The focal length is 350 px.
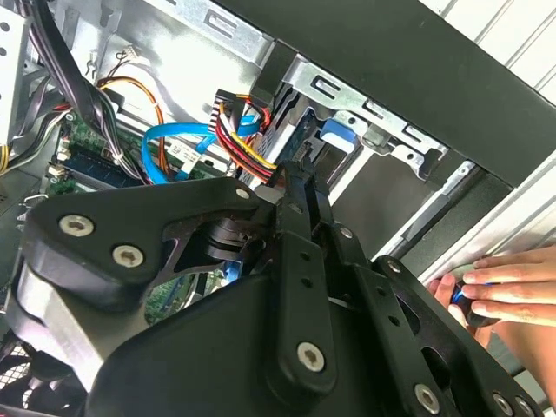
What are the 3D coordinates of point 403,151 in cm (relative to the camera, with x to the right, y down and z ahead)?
(6.2, -2.7, 16.7)

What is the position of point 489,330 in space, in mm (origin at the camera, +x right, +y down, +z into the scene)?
(285, 165, 455)

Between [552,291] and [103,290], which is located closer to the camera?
[103,290]

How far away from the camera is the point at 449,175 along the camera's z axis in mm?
162

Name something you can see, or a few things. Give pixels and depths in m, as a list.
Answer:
- case [417,60]: 0.132 m

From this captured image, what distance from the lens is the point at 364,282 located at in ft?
0.306

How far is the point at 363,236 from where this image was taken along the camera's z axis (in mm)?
230

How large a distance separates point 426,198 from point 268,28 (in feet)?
0.372

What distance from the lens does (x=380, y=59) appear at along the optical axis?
0.131 m

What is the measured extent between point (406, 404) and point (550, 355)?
0.710 meters

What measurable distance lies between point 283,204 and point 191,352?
67mm

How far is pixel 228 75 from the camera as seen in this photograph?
297mm

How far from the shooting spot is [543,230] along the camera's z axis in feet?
1.319

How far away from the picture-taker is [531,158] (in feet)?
0.502

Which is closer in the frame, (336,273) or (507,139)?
(336,273)

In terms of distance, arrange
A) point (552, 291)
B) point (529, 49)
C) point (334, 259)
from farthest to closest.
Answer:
point (552, 291) → point (529, 49) → point (334, 259)

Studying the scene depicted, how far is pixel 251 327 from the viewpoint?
0.072 m

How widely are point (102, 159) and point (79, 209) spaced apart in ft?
0.900
